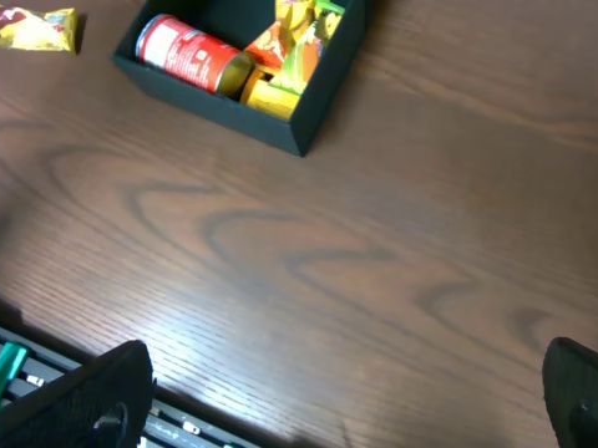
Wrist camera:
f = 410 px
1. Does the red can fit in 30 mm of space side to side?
No
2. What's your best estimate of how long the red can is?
109 mm
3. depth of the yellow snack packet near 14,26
462 mm
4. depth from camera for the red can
395 mm
